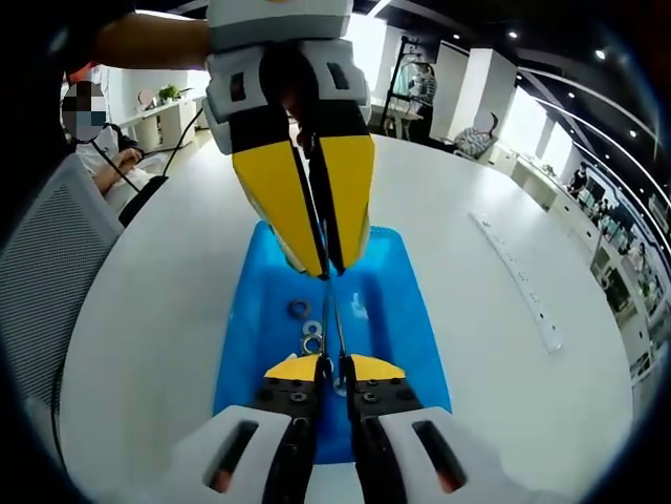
the spot at (395, 243) depth from viewpoint (metres)	0.19
the spot at (390, 310) depth (from camera) (metres)	0.18
estimated depth of the spot at (364, 97) (metres)	0.08
nearer the camera, the spot at (353, 368) or the spot at (396, 87)	spot at (353, 368)
estimated depth of the spot at (242, 280) (metres)	0.13
measured distance the spot at (390, 310) to the spot at (395, 243) (metres)	0.06
line length the spot at (396, 87) to the spot at (242, 280) (metres)	1.93
the spot at (479, 108) observed depth (metres)	2.55
